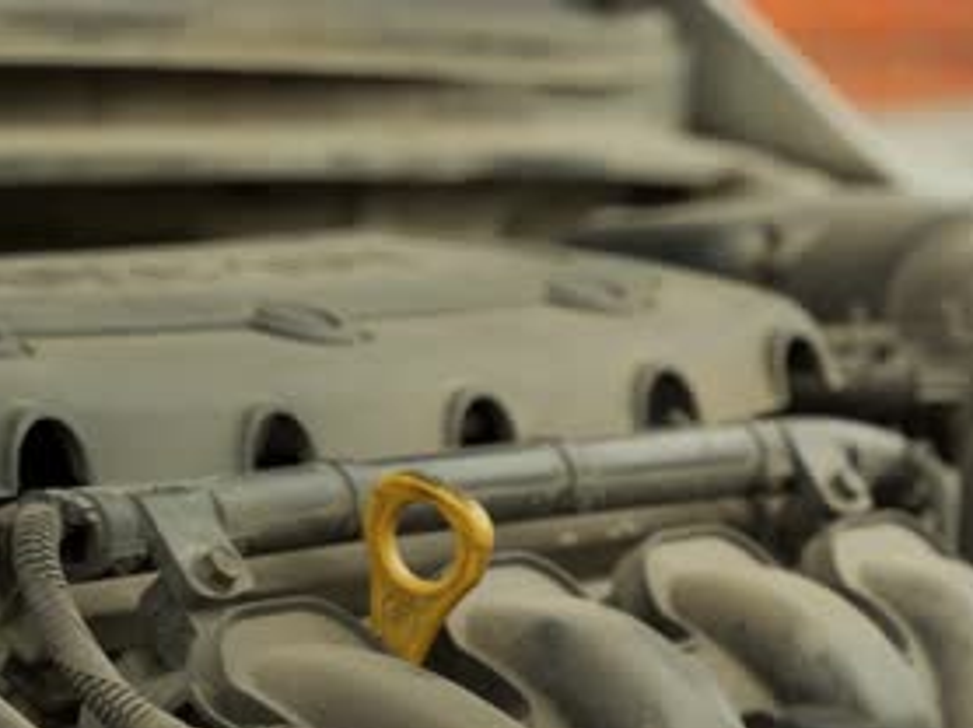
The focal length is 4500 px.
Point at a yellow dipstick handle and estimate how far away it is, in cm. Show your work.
Location: (407, 589)
Endpoints: (404, 659), (435, 481)
Size in the image = √((435 − 404)² + (659 − 481)²) = 181 px
True size ≈ 6.2 cm
Depth = focal length × true size ÷ size in the image = 4500 × 6.2 ÷ 181 = 154.1 cm
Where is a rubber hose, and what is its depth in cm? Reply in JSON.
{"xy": [89, 652], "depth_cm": 145.0}
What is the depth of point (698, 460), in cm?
175.1
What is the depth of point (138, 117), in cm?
200.7
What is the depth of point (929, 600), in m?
1.740
